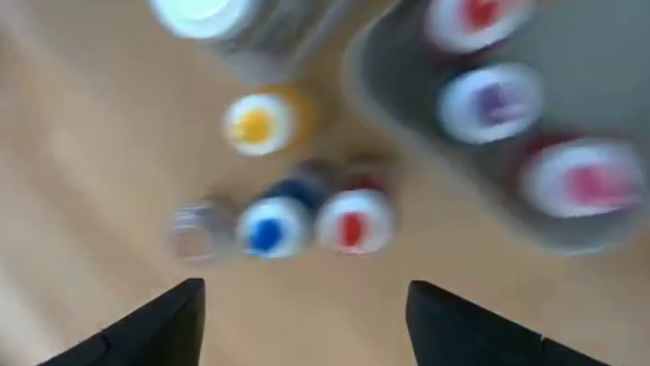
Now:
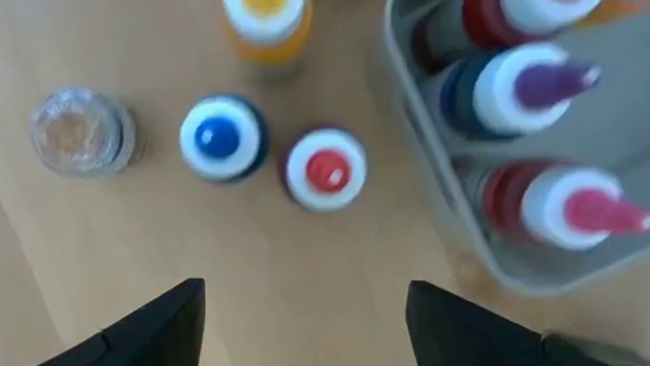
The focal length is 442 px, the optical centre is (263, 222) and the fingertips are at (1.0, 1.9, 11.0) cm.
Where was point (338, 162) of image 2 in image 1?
[354, 221]
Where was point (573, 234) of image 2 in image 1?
[583, 205]
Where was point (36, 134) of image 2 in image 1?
[168, 249]
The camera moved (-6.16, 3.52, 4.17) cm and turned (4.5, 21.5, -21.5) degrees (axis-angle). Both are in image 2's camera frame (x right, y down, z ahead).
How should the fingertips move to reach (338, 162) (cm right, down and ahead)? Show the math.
In image 1: (354, 221)
Lens distortion: small
Without the rotation = (354, 221) rotated by (-4.5, -21.5, 21.5) degrees = (177, 258)
Parallax in x = 177 - 338 = -161 px
Pixels from centre = 177 - 263 = -86 px
Depth = (focal length * move right - pixels from centre * move ahead) / parallax = (442 * (-6.16) - (-86) * 4.17) / (-161) = (-2722.72 - (-358.62)) / (-161) = -2364.1 / (-161) = 14.7 cm
Right of the camera = (x - centre x) * depth / focal length = (338 - 263) * 14.7 / 442 = 2.5 cm
Down from the camera = (y - centre y) * depth / focal length = (162 - 222) * 14.7 / 442 = -2.0 cm
Offset = (right, down, depth) - fingertips = (2.5, -2.0, 14.7) - (1.0, 1.9, 11.0) = (1.5, -3.9, 3.7) cm
Between the fingers? no
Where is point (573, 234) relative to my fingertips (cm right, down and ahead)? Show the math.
In image 1: (583, 205)
Lens distortion: small
Without the rotation = (583, 205) rotated by (-4.5, -21.5, 21.5) degrees = (362, 312)
Parallax in x = 362 - 573 = -211 px
Pixels from centre = 362 - 263 = 99 px
Depth = (focal length * move right - pixels from centre * move ahead) / parallax = (442 * (-6.16) - 99 * 4.17) / (-211) = (-2722.72 - 412.83) / (-211) = -3135.55 / (-211) = 14.9 cm
Right of the camera = (x - centre x) * depth / focal length = (573 - 263) * 14.9 / 442 = 10.5 cm
Down from the camera = (y - centre y) * depth / focal length = (234 - 222) * 14.9 / 442 = 0.4 cm
Offset = (right, down, depth) - fingertips = (10.5, 0.4, 14.9) - (1.0, 1.9, 11.0) = (9.5, -1.5, 3.9) cm
Between the fingers? no
